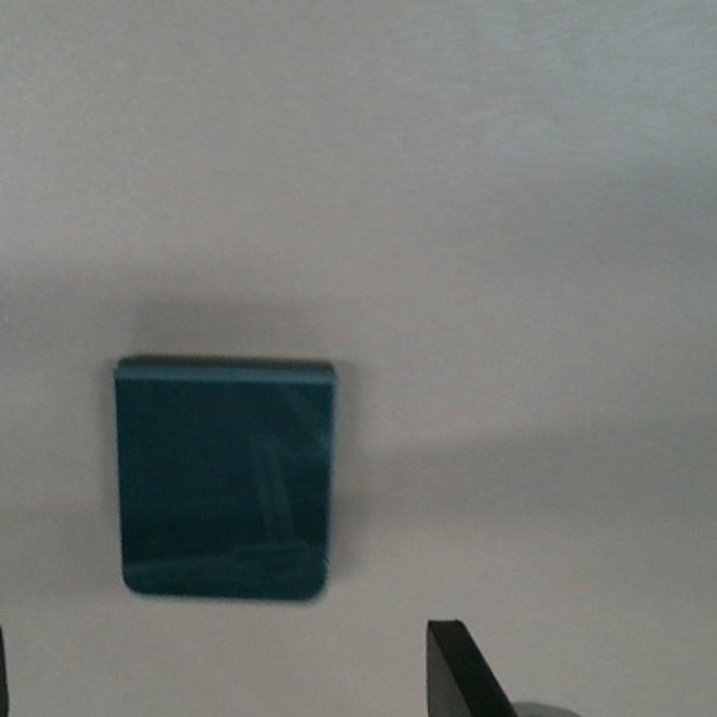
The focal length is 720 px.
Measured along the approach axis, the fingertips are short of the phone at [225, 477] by 69 millimetres.
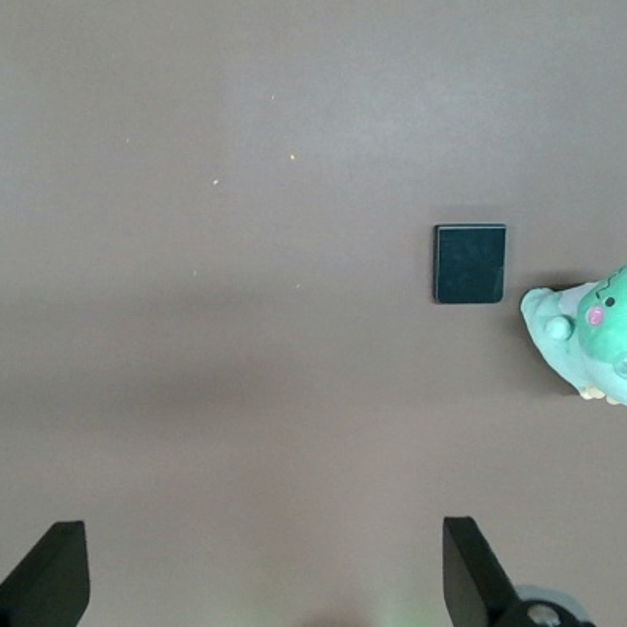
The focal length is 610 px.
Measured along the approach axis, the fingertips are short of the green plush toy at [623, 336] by 326 millimetres.
